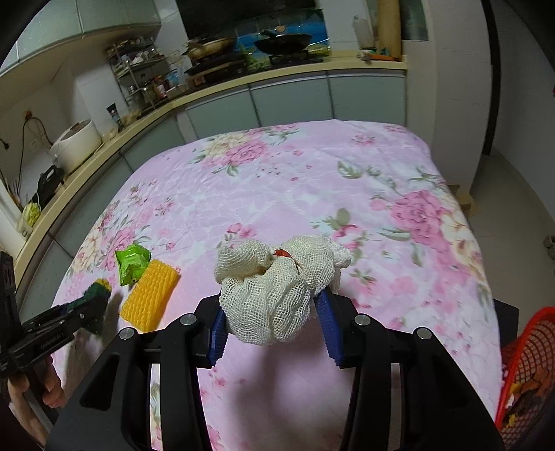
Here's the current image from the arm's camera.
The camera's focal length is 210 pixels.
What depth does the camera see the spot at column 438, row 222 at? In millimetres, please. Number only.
175

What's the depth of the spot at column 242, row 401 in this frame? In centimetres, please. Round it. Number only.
12

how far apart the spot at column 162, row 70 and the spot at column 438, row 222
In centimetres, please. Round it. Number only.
177

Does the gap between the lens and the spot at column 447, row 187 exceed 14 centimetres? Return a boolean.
True

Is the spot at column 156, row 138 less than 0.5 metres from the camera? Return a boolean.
False

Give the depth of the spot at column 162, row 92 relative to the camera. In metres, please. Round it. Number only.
1.05

